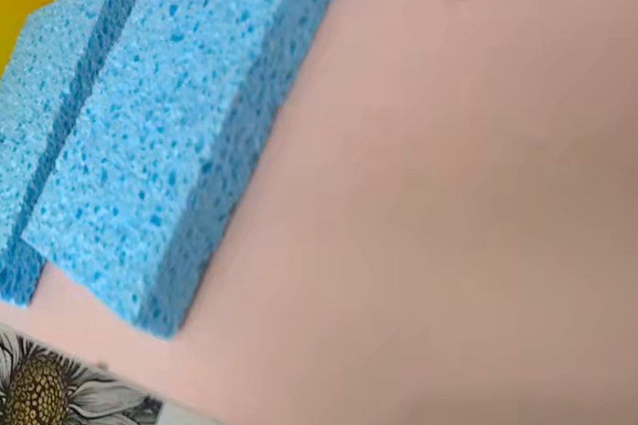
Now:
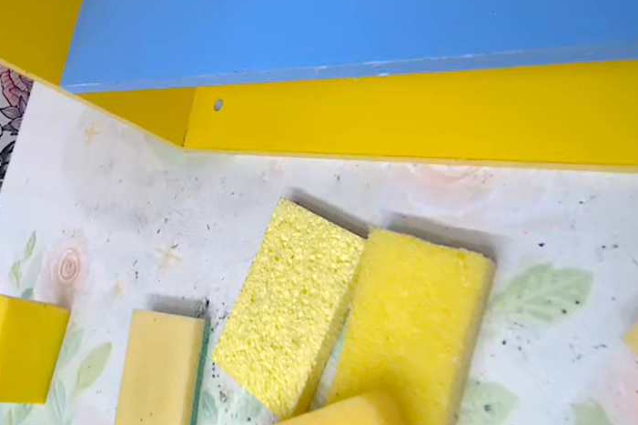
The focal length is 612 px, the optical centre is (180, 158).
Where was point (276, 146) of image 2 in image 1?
out of view
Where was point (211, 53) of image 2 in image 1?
out of view
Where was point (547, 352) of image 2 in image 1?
out of view
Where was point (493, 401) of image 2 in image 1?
out of view
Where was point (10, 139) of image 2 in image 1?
hidden
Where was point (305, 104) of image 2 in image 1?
out of view
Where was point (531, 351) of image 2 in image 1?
out of view
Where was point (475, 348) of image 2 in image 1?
out of view
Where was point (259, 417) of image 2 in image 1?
out of view
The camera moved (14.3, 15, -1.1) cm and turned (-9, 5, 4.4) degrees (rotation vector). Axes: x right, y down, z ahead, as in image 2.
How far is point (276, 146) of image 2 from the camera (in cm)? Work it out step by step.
In image 1: out of view, so can't triangulate
Estimated depth ≈ 45.9 cm
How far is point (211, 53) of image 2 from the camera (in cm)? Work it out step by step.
In image 1: out of view, so can't triangulate
Estimated depth ≈ 33.9 cm
